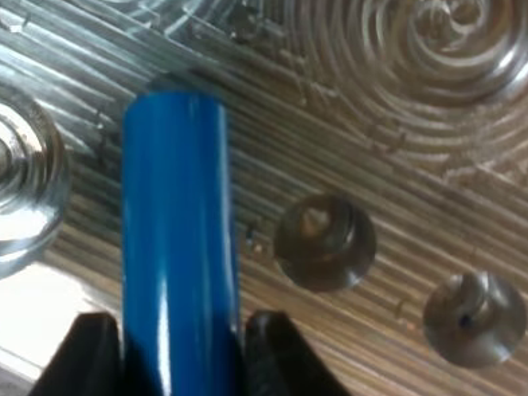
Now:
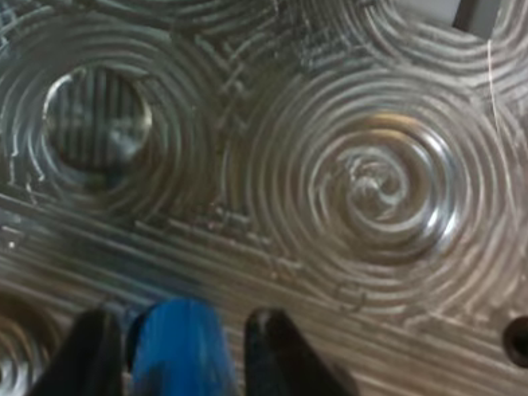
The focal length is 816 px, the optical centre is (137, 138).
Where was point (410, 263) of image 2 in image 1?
[467, 107]
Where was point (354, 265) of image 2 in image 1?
[399, 101]
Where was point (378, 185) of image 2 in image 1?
[450, 10]
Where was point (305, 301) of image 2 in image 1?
[335, 133]
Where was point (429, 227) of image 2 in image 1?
[500, 67]
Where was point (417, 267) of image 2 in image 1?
[474, 112]
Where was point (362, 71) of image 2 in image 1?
out of view
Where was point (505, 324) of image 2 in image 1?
out of view
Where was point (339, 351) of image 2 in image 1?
[363, 192]
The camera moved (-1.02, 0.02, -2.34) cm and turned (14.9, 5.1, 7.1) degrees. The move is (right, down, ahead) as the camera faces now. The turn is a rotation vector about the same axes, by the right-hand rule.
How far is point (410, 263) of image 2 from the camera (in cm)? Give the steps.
In image 1: (467, 107)
Lens distortion: small
Without the rotation = (467, 107) rotated by (-14.9, -5.1, -7.1) degrees = (397, 283)
Parallax in y = 283 - 263 = 20 px
Pixels from centre = 283 - 138 = 145 px
Depth = (focal length * move down - pixels from centre * move ahead) / parallax = (816 * 0.02 - 145 * (-2.34)) / 20 = (16.32 - (-339.3)) / 20 = 355.62 / 20 = 17.8 cm
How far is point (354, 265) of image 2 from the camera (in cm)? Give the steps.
In image 1: (399, 101)
Lens distortion: small
Without the rotation = (399, 101) rotated by (-14.9, -5.1, -7.1) degrees = (331, 286)
Parallax in x = 331 - 354 = -23 px
Pixels from centre = 331 - 137 = 194 px
Depth = (focal length * move right - pixels from centre * move ahead) / parallax = (816 * (-1.02) - 194 * (-2.34)) / (-23) = (-832.32 - (-453.96)) / (-23) = -378.36 / (-23) = 16.5 cm
